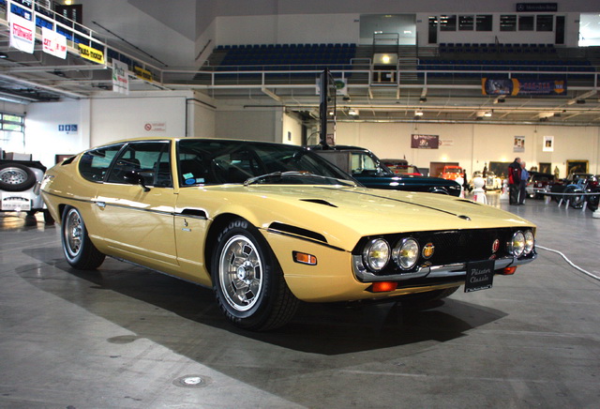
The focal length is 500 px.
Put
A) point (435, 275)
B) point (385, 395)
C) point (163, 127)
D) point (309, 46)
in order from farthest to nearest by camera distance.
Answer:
point (309, 46)
point (163, 127)
point (435, 275)
point (385, 395)

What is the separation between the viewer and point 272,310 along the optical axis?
9.09 ft

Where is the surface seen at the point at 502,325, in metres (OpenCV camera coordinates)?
(1.32, 0.79, 3.28)

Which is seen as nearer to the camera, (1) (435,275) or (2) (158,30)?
(1) (435,275)

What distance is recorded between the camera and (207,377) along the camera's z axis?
2.32 metres

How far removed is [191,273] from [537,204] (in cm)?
1777

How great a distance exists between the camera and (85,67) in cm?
1608

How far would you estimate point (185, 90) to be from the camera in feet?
68.4

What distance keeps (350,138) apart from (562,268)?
2788cm

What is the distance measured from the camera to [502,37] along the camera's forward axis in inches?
1095

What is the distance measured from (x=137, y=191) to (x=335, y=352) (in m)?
1.96

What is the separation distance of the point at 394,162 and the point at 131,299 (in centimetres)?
1288

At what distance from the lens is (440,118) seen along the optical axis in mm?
31375

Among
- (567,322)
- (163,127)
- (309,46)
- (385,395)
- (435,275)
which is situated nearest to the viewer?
(385,395)

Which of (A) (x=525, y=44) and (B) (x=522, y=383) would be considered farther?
(A) (x=525, y=44)

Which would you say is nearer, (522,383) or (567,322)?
(522,383)

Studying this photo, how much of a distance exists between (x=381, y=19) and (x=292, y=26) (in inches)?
198

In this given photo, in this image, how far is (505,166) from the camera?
31922 mm

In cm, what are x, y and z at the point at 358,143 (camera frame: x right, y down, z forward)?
(383, -396, 3291)

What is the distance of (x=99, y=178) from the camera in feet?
14.2

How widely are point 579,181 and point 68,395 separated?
1946 centimetres

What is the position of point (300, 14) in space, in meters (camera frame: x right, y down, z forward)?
(0.03, -10.59, 28.06)

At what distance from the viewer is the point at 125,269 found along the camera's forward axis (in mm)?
4824
